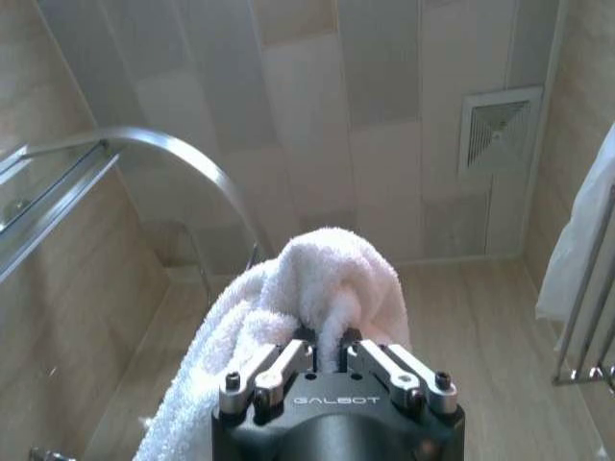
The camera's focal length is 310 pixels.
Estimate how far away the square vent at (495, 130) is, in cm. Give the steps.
Actual size ≈ 28.0 cm
Edge pixels: (462, 129), (534, 133)
Size in the image = √((534 - 462)² + (133 - 129)²) = 72 px
Depth = focal length · actual size / size in the image = 310 · 28.0 / 72 = 120.6 cm
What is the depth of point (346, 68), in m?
1.209
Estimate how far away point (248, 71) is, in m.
1.257
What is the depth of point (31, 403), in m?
1.123
